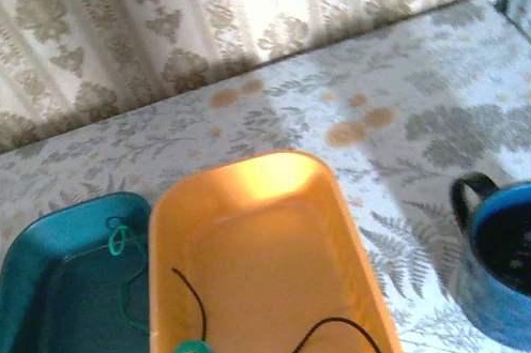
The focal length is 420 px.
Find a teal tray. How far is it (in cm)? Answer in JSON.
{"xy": [63, 333], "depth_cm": 41.7}
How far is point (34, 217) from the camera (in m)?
0.545
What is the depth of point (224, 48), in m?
0.566
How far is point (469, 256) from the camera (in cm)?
25.7
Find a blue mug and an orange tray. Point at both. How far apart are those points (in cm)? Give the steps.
Blue mug: pixel (500, 327), depth ≈ 27.0 cm
Orange tray: pixel (256, 247), depth ≈ 40.2 cm
Offset across the image ≈ 15.1 cm
Depth offset = 40.2 - 27.0 = 13.2 cm
Straight-line distance = √(offset across the image² + depth offset²) = √(15.1² + 13.2²) = 20.1 cm
